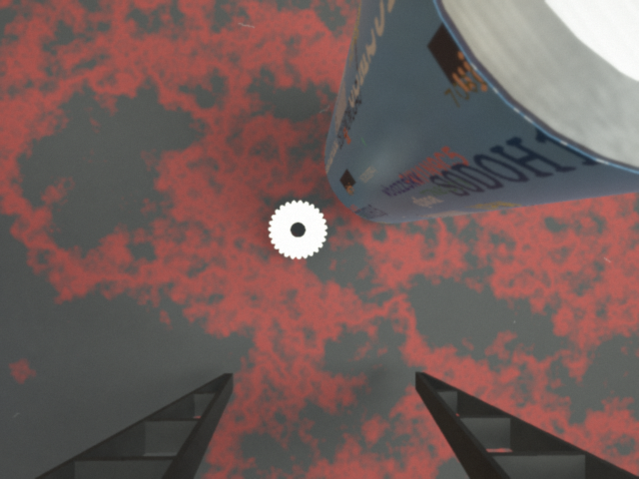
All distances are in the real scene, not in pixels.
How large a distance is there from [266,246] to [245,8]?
99 mm

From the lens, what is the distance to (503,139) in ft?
0.126

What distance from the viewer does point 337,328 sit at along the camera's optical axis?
0.534ft

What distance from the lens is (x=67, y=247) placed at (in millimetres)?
158

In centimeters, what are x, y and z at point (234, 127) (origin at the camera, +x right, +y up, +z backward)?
(-3.5, 4.6, -16.0)

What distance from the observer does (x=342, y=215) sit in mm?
162

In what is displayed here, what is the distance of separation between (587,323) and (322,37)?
166 mm

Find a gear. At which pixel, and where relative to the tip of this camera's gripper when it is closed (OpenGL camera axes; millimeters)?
(285, 225), offset (-15, 57, -3)

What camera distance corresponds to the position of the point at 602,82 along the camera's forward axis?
0.029 meters

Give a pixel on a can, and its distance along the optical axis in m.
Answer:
(485, 107), 0.036 m

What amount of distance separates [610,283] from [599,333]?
0.022 m

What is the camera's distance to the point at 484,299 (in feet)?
0.542

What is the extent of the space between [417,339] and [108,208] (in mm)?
140

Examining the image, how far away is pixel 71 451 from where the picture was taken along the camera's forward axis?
15.9 cm

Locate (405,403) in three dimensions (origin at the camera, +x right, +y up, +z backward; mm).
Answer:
(37, -70, -164)

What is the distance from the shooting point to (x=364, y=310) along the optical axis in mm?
163
